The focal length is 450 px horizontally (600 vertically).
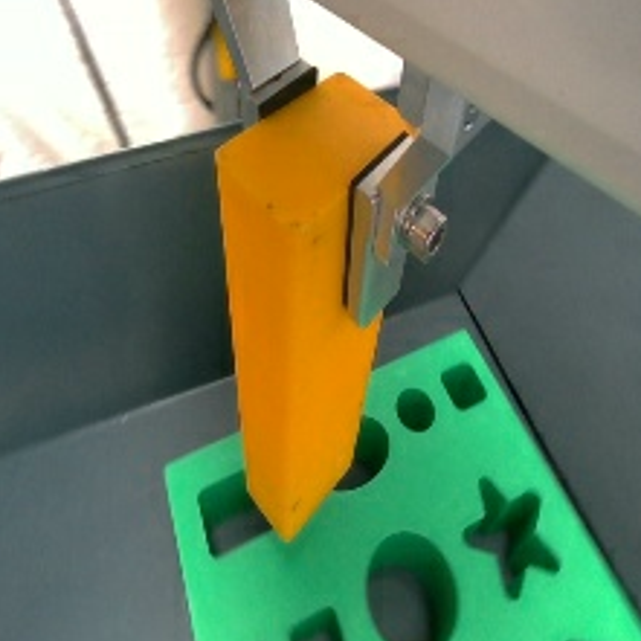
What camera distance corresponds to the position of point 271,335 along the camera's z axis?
142mm

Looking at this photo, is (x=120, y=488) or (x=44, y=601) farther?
(x=120, y=488)

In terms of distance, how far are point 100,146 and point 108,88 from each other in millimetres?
35

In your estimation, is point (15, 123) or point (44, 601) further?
point (15, 123)

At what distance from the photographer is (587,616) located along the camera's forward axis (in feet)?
0.829

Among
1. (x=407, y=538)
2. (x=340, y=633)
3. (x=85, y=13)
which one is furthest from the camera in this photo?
(x=85, y=13)

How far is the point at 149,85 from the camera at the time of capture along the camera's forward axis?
355mm

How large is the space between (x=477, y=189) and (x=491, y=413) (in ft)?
0.481

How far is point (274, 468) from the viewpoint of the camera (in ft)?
0.624

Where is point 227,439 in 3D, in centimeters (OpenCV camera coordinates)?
(-6.1, 5.9, 29.3)

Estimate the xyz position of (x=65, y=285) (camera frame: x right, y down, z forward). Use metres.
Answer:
(-0.171, -0.018, 0.296)

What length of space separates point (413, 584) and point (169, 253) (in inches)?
9.35

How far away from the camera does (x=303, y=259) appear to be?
11.9 cm

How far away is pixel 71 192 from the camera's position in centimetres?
27.5

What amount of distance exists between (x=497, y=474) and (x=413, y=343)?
0.420 ft

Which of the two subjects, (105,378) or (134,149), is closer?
(134,149)

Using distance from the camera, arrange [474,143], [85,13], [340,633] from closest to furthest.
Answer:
1. [340,633]
2. [85,13]
3. [474,143]

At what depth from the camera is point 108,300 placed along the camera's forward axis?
311 mm

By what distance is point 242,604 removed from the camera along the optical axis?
0.246 meters

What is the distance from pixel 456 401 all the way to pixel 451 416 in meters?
0.047

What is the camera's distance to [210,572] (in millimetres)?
253

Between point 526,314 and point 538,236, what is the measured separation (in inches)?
1.98

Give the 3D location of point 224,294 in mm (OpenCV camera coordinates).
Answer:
(-73, -15, 343)
